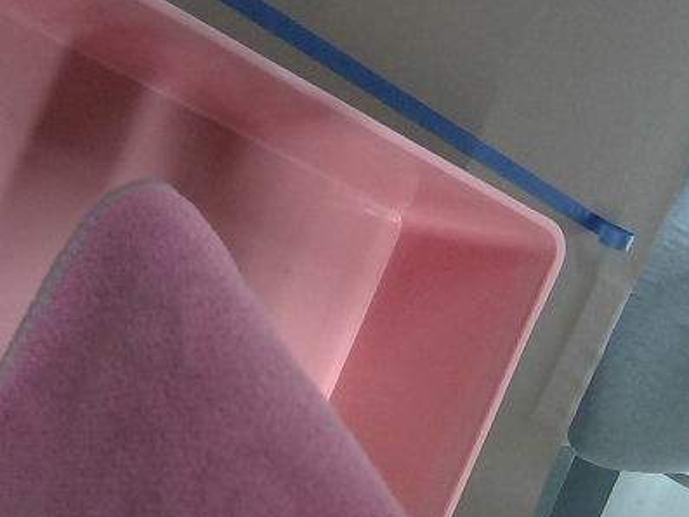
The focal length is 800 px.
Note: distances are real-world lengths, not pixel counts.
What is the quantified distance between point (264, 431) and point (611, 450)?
100.2cm

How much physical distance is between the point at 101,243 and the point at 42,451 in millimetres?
48

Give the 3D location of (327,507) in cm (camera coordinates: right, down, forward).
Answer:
(-0.3, 4.8, 15.2)

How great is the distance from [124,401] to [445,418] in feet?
0.676

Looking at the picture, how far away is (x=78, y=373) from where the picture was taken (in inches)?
6.59

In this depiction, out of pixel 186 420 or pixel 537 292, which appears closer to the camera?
pixel 186 420

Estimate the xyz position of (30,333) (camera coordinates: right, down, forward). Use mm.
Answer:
(-71, 17, 178)

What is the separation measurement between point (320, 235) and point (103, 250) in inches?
8.59

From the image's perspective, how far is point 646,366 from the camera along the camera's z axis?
3.503 ft

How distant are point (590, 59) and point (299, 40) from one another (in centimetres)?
17.9

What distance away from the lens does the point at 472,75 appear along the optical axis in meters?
0.422

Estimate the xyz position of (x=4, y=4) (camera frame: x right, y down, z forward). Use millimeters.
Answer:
(-126, -94, 294)

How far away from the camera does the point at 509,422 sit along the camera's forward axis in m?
0.476

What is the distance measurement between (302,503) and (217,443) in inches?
0.80

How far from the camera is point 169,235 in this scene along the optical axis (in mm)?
180

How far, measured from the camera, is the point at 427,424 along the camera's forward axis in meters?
0.350

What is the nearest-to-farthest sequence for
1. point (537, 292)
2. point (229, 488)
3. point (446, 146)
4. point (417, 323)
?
point (229, 488)
point (537, 292)
point (417, 323)
point (446, 146)

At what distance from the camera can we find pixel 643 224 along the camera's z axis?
50.2cm

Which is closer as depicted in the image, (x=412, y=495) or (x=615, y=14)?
(x=412, y=495)

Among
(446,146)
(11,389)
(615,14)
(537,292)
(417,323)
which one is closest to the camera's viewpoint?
(11,389)

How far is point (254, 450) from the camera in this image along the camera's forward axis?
15.6 centimetres

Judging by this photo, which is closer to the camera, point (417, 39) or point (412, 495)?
point (412, 495)

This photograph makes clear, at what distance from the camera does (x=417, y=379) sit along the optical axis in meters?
0.365
